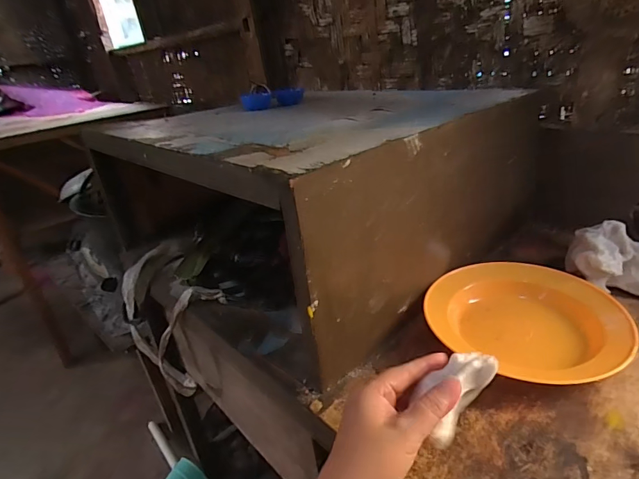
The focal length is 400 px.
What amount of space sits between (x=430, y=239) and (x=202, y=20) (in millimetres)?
1426

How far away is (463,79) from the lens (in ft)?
2.944

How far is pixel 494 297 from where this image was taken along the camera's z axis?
19.18 inches

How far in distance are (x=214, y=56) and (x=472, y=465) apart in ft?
5.548

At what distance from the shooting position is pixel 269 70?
1.282 meters

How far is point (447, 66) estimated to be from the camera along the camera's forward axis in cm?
91.1

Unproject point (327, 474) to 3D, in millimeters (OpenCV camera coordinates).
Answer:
(6, 153, 258)

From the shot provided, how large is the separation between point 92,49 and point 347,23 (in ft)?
6.398

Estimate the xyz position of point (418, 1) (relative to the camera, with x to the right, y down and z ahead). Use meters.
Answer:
(0.227, -0.540, 0.885)

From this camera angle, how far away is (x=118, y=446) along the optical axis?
1.360 meters

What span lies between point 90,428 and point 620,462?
162.6cm

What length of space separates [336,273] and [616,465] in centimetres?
28.5

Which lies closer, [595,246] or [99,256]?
[595,246]

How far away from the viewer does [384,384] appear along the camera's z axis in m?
0.294

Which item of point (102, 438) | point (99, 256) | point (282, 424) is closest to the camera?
point (282, 424)

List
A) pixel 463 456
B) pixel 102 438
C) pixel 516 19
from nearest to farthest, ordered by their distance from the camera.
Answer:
pixel 463 456
pixel 516 19
pixel 102 438

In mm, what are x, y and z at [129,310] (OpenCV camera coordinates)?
(-349, 131, 759)

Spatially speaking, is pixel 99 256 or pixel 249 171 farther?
pixel 99 256

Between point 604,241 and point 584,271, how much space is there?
0.048 meters

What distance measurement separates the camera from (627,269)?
0.498 metres

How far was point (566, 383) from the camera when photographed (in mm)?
387

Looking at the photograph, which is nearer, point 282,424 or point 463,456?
point 463,456

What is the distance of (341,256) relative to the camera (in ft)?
1.249
